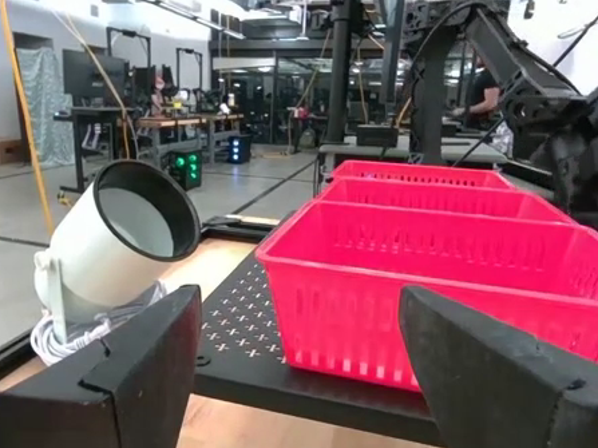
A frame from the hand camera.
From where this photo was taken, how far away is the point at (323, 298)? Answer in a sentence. The estimated depth of the point at (323, 298) from the camera is 21.7 cm.
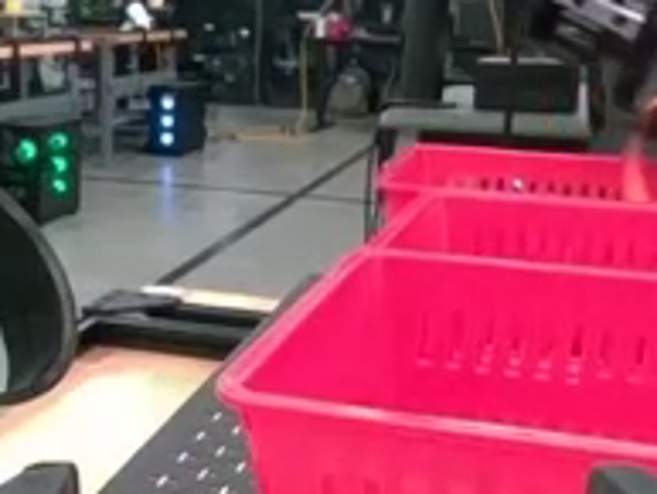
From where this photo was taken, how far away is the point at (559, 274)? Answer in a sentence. The estimated depth of the point at (559, 274) from the camera is 28.1 cm.
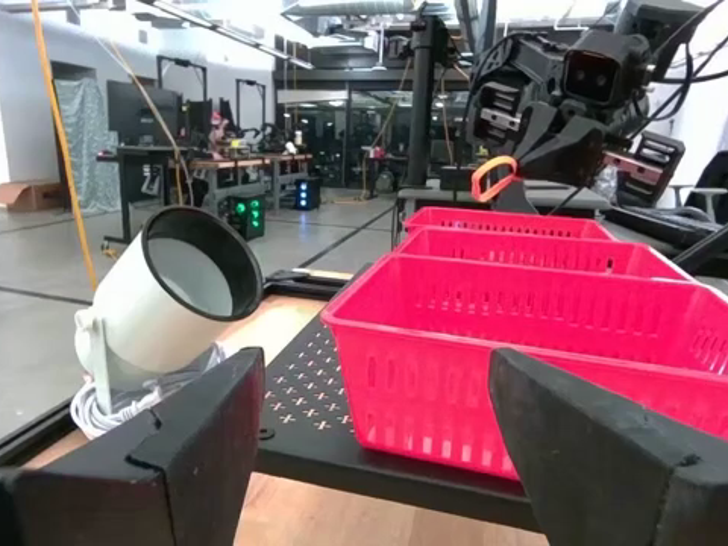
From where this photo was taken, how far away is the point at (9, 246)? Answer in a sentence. The estimated depth of the point at (9, 246) from the camera is 420.1 cm.
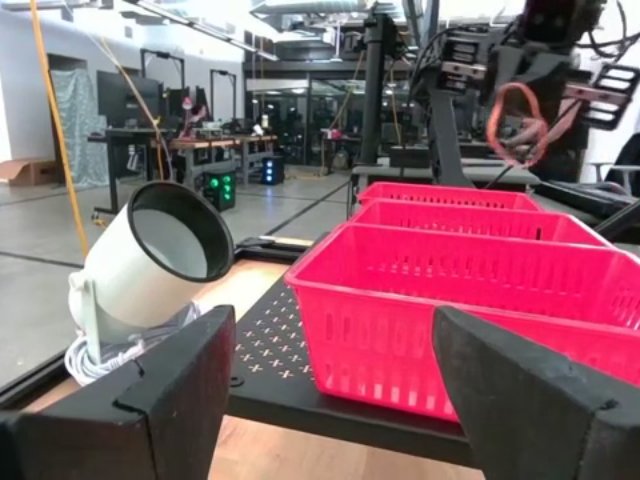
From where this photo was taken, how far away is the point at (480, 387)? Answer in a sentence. The estimated depth of the point at (480, 387) from the camera is 8.6 cm.
